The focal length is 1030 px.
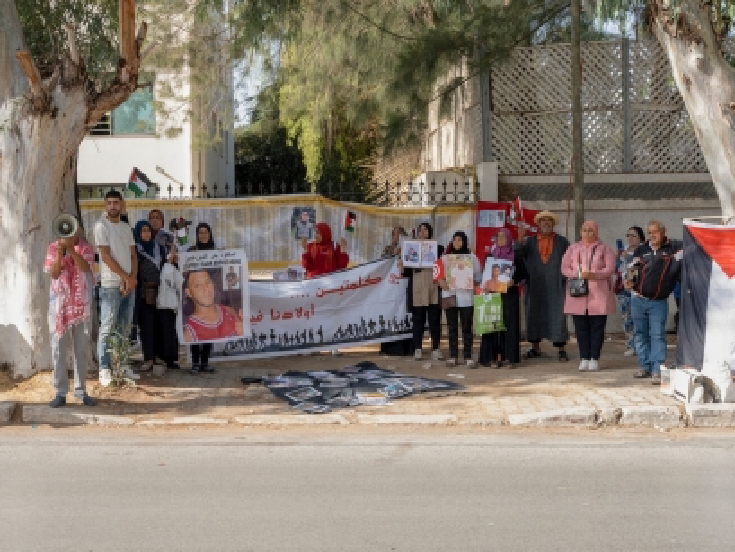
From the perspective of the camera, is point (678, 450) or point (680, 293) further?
point (680, 293)

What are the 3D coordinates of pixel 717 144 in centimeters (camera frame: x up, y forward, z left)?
(138, 1106, -369)

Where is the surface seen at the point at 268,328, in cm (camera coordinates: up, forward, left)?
(-65, 1279, 123)

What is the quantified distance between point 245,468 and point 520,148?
368 inches

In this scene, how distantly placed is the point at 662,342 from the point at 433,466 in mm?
4482

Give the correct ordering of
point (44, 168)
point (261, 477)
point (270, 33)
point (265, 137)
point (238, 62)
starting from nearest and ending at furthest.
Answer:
point (261, 477) < point (44, 168) < point (270, 33) < point (238, 62) < point (265, 137)

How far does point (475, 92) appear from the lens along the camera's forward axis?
53.2 feet

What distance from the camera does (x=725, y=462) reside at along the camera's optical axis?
8105 mm

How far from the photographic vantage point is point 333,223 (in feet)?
47.9

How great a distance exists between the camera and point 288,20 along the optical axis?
13889mm

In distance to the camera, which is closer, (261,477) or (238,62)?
(261,477)

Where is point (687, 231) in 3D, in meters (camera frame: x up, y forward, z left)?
(0.47, 11.01, -3.36)

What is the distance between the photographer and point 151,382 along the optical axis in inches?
436

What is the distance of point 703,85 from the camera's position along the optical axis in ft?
35.9

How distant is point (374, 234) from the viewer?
14.8 metres

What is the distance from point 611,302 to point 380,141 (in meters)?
5.94

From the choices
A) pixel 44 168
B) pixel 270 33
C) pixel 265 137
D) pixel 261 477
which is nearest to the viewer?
pixel 261 477

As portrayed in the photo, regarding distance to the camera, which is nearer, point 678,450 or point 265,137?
point 678,450

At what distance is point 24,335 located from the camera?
10.3 meters

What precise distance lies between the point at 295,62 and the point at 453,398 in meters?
10.6

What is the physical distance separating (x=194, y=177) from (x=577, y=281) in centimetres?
1815

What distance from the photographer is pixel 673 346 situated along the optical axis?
46.5 ft

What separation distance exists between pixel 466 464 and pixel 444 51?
8322 millimetres
